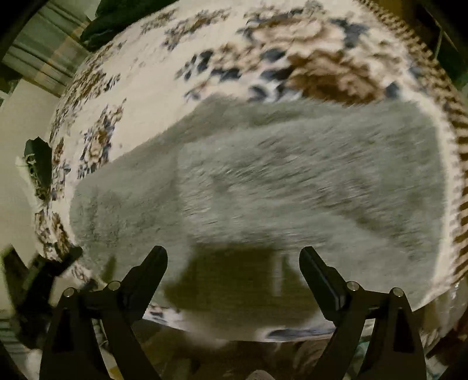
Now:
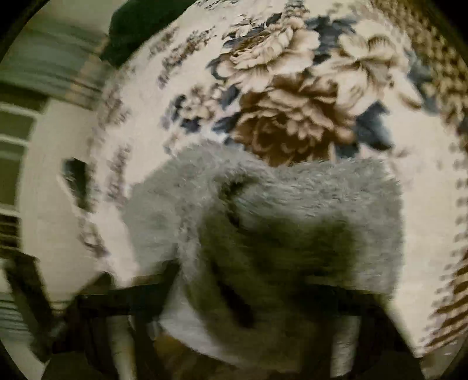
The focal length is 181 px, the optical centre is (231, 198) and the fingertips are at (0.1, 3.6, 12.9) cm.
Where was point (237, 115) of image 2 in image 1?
[288, 69]
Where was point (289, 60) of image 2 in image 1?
[323, 42]
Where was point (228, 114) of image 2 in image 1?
[276, 67]
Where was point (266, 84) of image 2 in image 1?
[309, 53]
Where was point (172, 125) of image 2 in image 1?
[196, 75]
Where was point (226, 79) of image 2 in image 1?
[263, 44]
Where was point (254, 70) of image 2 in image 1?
[293, 42]
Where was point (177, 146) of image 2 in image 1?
[207, 91]
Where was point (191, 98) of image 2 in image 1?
[220, 54]
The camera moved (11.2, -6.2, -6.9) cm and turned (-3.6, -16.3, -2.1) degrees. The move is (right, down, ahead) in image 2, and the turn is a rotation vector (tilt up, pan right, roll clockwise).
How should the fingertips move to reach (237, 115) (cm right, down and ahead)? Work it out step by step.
In image 1: (288, 69)
Lens distortion: too large to triangulate
Depth by eye ≈ 20.4 cm
Right of the camera ≈ 0.7 cm
Down from the camera ≈ -10.2 cm
From the fingertips = (right, down, depth) - fingertips = (0.7, -10.2, 20.4) - (0.1, 3.6, 12.9) = (0.6, -13.8, 7.5) cm
Is that point where the fingertips would close? no
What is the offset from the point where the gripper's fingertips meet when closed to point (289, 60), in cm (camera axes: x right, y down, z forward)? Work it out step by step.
In image 1: (323, 42)
Lens distortion: too large to triangulate
Depth by eye ≈ 17.4 cm
Right of the camera ≈ 7.4 cm
Down from the camera ≈ -17.7 cm
From the fingertips = (right, down, depth) - fingertips = (7.4, -17.7, 17.4) - (0.1, 3.6, 12.9) = (7.3, -21.3, 4.5) cm
Is that point where the fingertips would close? no
